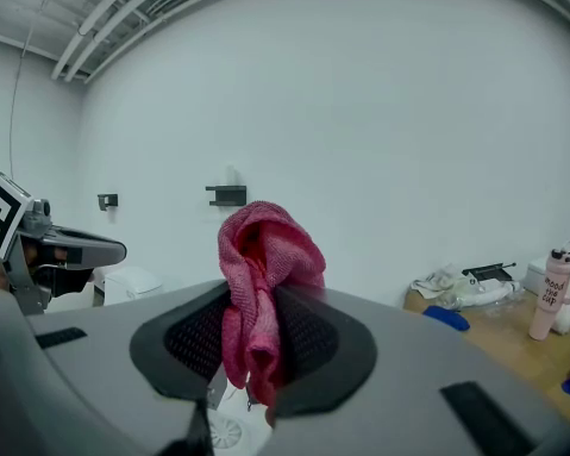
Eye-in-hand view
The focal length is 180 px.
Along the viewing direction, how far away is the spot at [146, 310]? 2.5 in
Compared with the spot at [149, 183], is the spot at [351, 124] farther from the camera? no
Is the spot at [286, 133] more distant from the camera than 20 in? yes
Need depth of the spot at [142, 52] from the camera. 29.9 in
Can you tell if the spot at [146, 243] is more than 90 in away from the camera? no
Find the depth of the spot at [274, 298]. 4.2 in
